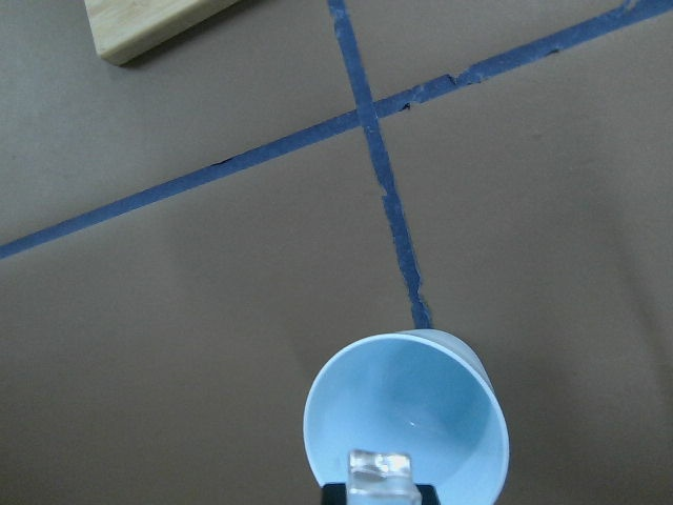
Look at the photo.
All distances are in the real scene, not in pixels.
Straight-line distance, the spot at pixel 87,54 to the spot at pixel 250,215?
172 mm.

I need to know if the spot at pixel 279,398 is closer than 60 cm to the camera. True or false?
True.

